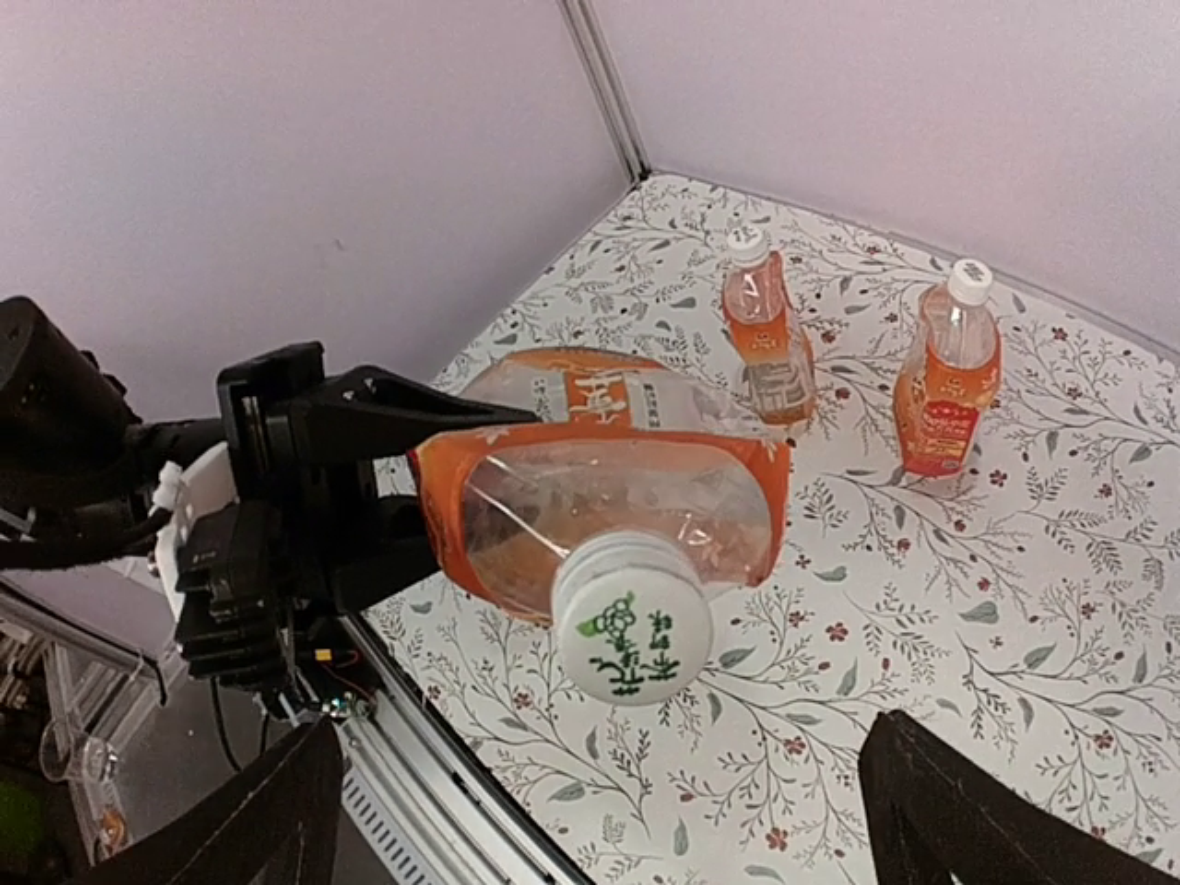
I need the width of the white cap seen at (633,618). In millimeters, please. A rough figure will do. 28
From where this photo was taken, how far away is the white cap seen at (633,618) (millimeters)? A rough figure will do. 107
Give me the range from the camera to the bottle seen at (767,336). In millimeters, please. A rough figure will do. 469
